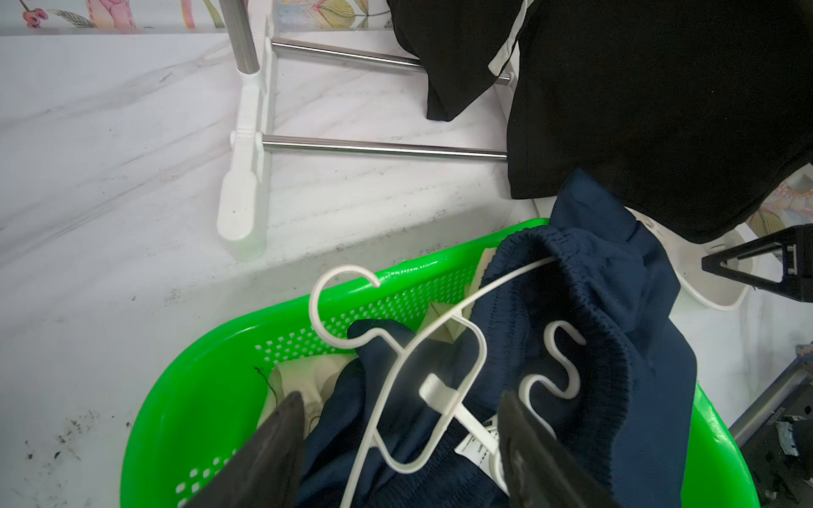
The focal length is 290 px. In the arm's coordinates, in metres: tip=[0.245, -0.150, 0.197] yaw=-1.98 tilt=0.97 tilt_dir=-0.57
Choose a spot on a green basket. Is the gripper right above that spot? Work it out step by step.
Green basket: pixel (199, 413)
Where the gripper would land: (377, 408)
Offset right in the picture ≈ -0.102 m
Offset up in the picture ≈ -0.003 m
Picture right, in the arm's axes = (cos(yaw), sin(yaw)) = (cos(-1.98), sin(-1.98)) = (-0.398, -0.917)
Picture up, in the arm's axes = (-sin(yaw), cos(yaw)) = (0.917, -0.398)
Move = offset right × picture right + offset up × picture up = -0.102 × (-0.398, -0.917) + (-0.003) × (0.917, -0.398) = (0.038, 0.095) m
Target = tip + move = (0.245, -0.150) + (0.038, 0.095) = (0.283, -0.055) m
Distance to move = √(0.038² + 0.095²) = 0.102 m
Lined up (within 0.02 m)? 0.102 ≥ 0.02, so no
